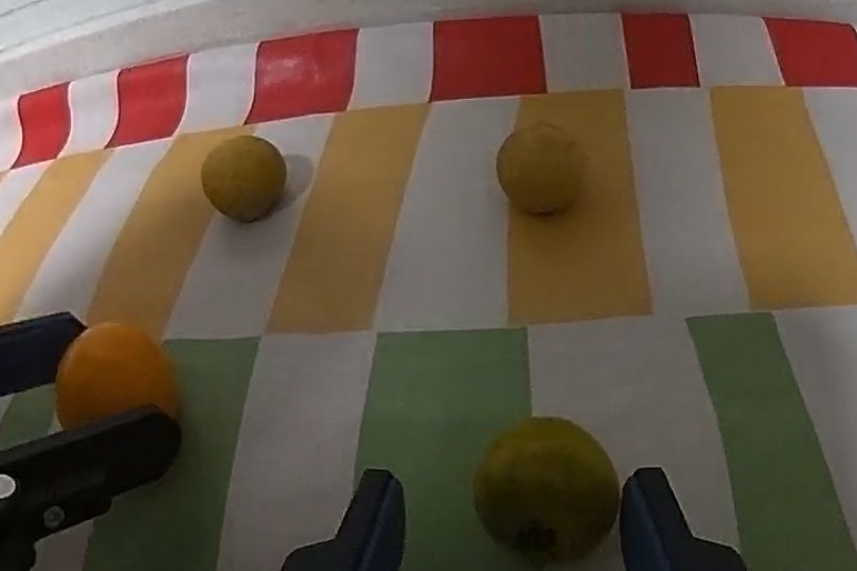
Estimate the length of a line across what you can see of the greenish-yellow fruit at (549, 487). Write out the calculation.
Real span ≈ 2.6 cm
Edge pixels: (516, 552), (581, 427)
Span in the image = √((581 - 516)² + (552 - 427)²) = 141 px
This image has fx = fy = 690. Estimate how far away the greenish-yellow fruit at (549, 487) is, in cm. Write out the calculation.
Distance = focal length × real span / span in the image = 690 × 2.6 / 141 = 12.7 cm
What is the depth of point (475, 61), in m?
0.25
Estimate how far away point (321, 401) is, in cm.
16.0
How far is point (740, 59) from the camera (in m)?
0.24
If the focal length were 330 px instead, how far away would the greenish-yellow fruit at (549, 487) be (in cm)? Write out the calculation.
Distance = focal length × real span / span in the image = 330 × 2.6 / 141 = 6.1 cm
